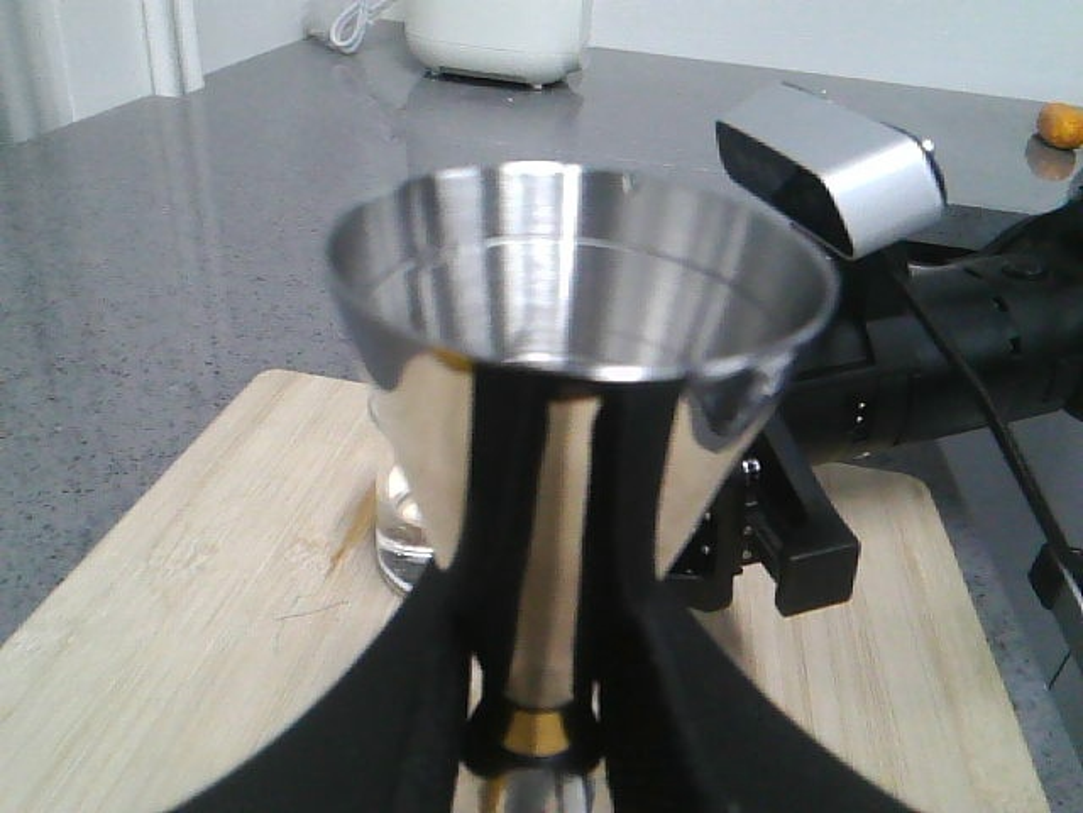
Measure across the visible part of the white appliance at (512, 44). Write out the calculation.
Physical size ≈ 20.5 cm
Opposite edges: (406, 44), (586, 44)
Size in pixels = 586 - 406 = 180 px
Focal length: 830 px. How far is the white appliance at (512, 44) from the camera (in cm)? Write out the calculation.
Distance from the camera = focal length · physical size / size in pixels = 830 · 20.5 / 180 = 94.5 cm
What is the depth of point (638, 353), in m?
0.103
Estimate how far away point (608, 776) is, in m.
0.103
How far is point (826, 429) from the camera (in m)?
0.251
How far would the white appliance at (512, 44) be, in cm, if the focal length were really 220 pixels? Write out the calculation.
Distance from the camera = focal length · physical size / size in pixels = 220 · 20.5 / 180 = 25.1 cm
